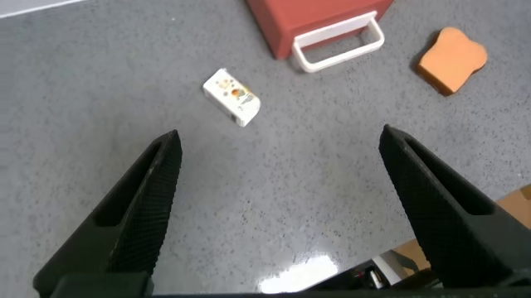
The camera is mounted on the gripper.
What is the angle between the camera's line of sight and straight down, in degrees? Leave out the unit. 16
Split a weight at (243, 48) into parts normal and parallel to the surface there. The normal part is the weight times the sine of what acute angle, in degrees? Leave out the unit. 90
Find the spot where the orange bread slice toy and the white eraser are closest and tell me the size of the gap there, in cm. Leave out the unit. 28.6
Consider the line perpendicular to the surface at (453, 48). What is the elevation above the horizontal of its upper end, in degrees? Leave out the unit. 89
